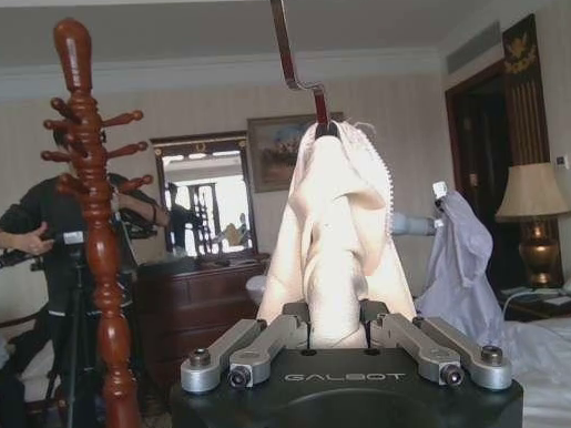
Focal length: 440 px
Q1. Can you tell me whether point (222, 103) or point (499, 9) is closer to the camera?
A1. point (499, 9)

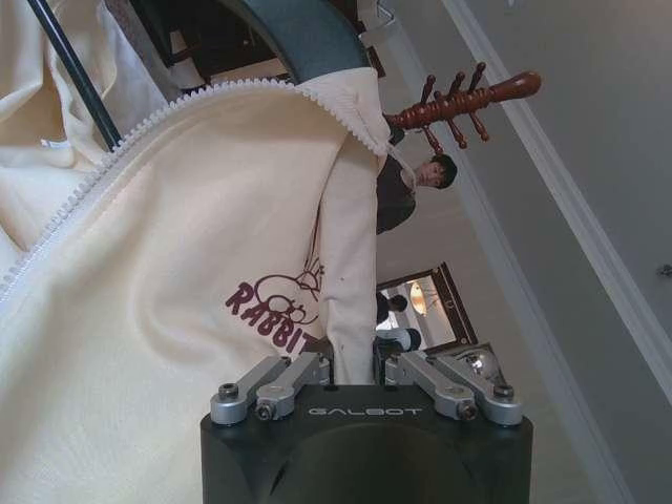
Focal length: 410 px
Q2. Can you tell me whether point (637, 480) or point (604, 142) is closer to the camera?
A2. point (604, 142)

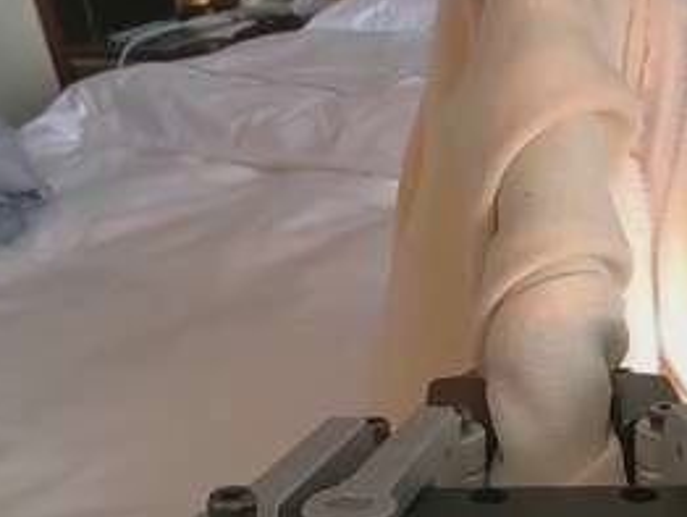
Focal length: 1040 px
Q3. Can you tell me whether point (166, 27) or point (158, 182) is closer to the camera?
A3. point (158, 182)

